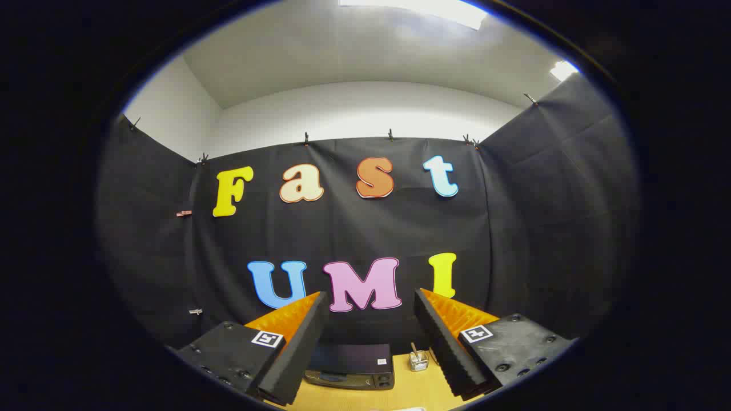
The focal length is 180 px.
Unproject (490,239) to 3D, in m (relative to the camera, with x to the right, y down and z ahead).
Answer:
(0.665, 0.197, 0.854)

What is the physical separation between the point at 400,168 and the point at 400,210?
0.26 m

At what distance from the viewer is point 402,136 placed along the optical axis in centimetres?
103.5

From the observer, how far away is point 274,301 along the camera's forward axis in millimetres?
706

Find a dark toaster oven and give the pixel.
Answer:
(351, 365)

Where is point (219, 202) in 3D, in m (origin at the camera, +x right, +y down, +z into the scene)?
(-0.835, -0.036, 0.756)

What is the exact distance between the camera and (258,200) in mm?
807

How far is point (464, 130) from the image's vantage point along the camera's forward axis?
139.0 centimetres

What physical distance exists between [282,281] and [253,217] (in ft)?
1.28

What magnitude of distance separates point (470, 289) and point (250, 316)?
1209 mm

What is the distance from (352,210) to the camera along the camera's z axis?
2.743 ft

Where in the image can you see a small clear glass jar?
(418, 360)

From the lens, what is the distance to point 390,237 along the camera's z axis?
823mm

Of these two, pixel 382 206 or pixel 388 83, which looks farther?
pixel 388 83

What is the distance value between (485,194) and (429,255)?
20.74 inches

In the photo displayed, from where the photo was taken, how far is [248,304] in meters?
0.68

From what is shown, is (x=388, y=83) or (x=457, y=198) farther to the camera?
(x=388, y=83)

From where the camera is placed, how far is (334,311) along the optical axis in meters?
0.71

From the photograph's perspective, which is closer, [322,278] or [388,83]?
[322,278]

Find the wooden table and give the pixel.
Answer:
[400,394]
